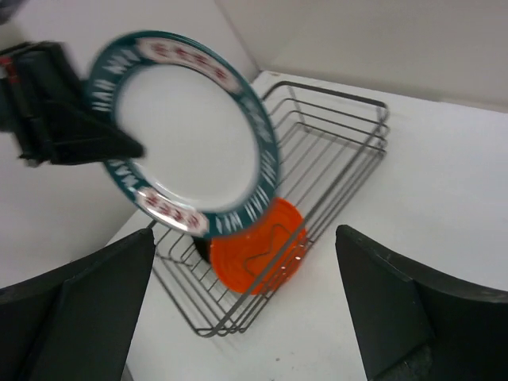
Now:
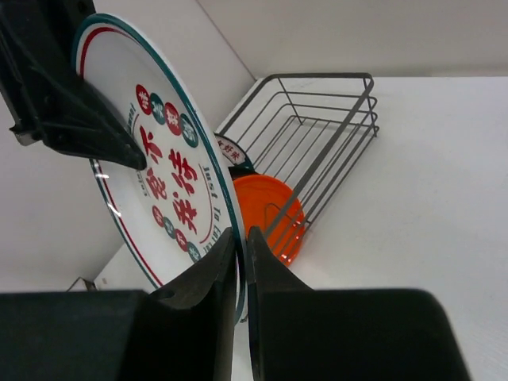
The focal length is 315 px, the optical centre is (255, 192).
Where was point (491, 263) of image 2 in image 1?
hidden
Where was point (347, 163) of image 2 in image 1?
[353, 183]
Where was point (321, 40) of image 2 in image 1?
[335, 48]
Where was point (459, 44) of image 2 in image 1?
[476, 78]
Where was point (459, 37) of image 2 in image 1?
[477, 72]
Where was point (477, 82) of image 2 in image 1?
[487, 117]
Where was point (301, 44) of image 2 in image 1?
[314, 48]
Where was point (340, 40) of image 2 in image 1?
[355, 52]
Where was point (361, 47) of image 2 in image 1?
[376, 62]
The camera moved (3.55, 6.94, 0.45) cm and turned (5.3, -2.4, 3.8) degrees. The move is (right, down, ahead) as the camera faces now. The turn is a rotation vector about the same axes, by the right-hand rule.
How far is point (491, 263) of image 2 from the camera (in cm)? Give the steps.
In image 1: hidden, so can't triangulate
Depth by eye ≈ 32.4 cm
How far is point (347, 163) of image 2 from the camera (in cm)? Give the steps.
In image 1: (353, 183)
Lens distortion: small
Corrected for the turn = (353, 183) rotated by (-5.3, 2.4, -3.8) degrees = (368, 205)
Shift in y = 205 - 163 = 42 px
Pixels from centre = 205 - 192 = 13 px
Depth = (focal length · move down - pixels from centre · move ahead) / shift = (315 · 6.94 - 13 · 0.45) / 42 = (2186.1 - 5.85) / 42 = 2180.25 / 42 = 51.9 cm
